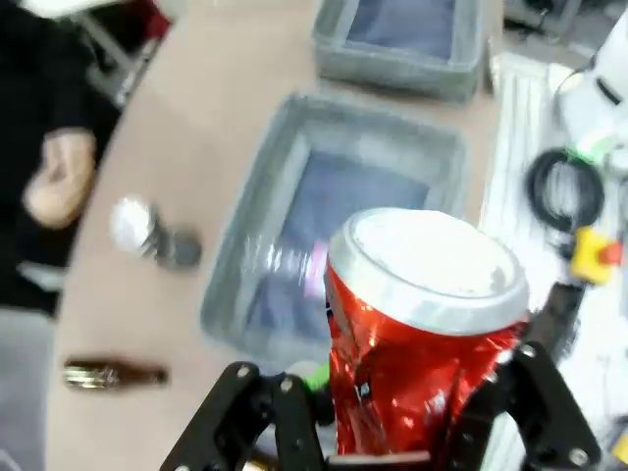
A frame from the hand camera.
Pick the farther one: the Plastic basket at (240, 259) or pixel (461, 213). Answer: Plastic basket at (240, 259)
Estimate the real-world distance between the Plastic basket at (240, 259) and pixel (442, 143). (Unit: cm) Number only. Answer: 26.8
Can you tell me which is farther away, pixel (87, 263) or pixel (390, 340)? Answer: pixel (87, 263)
